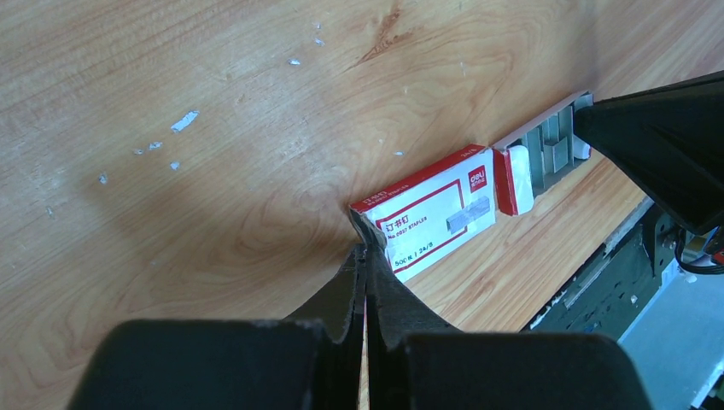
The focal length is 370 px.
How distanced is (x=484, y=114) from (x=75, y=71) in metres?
0.15

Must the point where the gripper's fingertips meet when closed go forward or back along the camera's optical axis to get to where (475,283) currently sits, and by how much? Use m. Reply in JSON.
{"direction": "forward", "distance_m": 0.053}

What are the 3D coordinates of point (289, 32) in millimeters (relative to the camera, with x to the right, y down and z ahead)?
(-25, -55, 114)

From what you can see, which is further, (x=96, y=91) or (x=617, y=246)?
(x=617, y=246)

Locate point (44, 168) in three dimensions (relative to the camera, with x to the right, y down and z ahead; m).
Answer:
(-0.083, -0.010, 0.093)

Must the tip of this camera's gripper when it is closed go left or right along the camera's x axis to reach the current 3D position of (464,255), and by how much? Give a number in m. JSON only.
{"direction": "right", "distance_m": 0.050}

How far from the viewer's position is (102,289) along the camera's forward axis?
0.353 feet

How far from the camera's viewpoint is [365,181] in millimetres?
145

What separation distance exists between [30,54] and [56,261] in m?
0.05

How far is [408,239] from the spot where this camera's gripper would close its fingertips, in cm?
1.8

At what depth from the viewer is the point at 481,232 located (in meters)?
0.19

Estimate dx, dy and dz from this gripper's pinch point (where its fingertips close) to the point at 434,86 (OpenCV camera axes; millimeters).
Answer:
(28, -67, 0)

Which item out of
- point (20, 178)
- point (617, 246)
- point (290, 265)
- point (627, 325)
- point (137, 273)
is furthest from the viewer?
point (627, 325)

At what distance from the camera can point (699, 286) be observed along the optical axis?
41.4 cm

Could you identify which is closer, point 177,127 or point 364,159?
point 177,127

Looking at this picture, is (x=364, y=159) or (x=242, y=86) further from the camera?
(x=364, y=159)

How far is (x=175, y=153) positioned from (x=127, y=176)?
0.01 metres

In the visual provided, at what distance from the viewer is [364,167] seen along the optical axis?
14.3cm

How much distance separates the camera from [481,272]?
0.20 m

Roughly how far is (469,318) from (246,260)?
135 mm

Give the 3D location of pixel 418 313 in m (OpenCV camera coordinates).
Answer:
(0.011, 0.023, 0.082)

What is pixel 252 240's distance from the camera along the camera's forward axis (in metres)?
0.13

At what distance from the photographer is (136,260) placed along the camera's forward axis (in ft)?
0.36

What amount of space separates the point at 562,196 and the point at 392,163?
0.13m

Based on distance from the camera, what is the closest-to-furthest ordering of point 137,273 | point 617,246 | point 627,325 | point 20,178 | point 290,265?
point 20,178
point 137,273
point 290,265
point 617,246
point 627,325

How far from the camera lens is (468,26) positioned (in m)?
0.15

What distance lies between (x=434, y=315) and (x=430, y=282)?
103 millimetres
